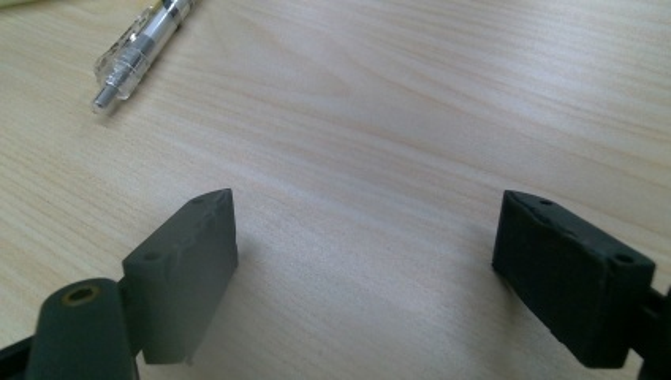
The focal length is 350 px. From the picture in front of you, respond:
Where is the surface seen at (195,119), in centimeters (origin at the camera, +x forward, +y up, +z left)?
(13.0, 2.6, 5.3)

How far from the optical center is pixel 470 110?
5.18 inches

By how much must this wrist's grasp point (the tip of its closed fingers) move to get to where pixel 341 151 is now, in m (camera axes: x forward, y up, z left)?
(0.010, 0.020, 0.007)

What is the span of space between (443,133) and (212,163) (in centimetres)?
8.4

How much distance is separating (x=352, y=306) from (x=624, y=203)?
9.6 centimetres

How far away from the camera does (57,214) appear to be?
11.1 cm

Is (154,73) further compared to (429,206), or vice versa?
(154,73)

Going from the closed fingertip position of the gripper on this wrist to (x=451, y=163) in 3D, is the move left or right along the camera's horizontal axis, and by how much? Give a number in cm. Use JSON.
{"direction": "right", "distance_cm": 3.2}

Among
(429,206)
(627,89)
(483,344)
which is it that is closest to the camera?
(483,344)

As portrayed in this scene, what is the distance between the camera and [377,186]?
11.5 cm

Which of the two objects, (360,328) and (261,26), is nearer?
(360,328)

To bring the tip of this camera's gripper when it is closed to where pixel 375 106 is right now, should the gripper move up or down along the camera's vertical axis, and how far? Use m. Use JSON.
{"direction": "up", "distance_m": 0.038}

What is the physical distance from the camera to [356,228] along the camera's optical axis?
0.108 m

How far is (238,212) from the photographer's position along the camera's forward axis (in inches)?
4.38

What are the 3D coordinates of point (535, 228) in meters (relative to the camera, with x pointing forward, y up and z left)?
(0.073, -0.008, -0.043)

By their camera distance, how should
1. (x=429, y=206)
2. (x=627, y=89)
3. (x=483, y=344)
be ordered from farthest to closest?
(x=627, y=89), (x=429, y=206), (x=483, y=344)

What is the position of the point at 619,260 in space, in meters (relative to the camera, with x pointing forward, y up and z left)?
(0.059, -0.012, -0.049)

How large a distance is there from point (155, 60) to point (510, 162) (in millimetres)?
147

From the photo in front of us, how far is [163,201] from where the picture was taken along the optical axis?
0.113 meters

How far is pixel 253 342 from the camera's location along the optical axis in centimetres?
9.2

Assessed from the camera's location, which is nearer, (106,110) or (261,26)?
(106,110)

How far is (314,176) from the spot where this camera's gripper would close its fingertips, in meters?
0.020

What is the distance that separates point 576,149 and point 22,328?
0.181 meters

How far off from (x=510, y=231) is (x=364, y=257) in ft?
0.133

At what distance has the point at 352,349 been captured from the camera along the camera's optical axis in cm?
9.1

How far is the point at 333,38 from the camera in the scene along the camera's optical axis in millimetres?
152

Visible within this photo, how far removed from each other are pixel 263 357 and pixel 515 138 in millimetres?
111
